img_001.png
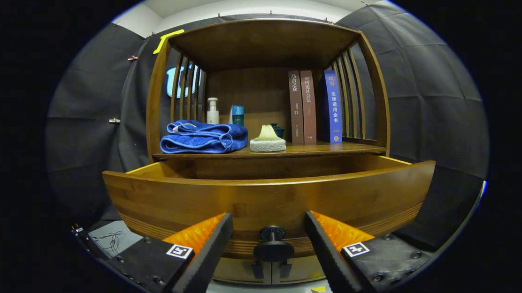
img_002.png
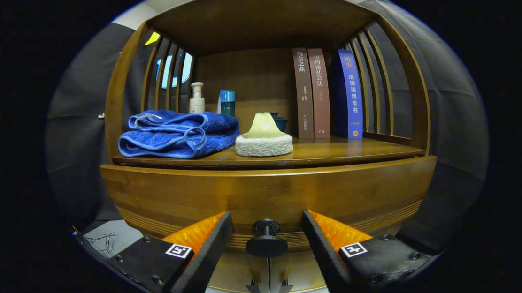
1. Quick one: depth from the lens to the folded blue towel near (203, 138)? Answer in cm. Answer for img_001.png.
29.3 cm
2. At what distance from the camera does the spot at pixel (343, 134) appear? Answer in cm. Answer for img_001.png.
47.8 cm
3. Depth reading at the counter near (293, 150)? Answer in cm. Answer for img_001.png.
29.0 cm
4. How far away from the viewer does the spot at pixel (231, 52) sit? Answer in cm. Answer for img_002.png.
45.7 cm
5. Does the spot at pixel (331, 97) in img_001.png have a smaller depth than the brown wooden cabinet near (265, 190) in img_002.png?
no
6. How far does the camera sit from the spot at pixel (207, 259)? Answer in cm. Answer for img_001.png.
6.5 cm
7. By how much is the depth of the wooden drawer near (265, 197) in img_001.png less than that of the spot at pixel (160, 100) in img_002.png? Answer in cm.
17.3 cm
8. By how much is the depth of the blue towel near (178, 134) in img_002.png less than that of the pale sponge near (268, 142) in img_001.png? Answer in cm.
11.7 cm
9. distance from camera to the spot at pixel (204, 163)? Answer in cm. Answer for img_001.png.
43.0 cm
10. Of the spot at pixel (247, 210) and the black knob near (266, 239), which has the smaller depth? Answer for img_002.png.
the black knob near (266, 239)
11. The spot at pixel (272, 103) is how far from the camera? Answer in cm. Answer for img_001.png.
60.4 cm
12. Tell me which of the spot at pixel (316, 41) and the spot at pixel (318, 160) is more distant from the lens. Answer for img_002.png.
the spot at pixel (316, 41)
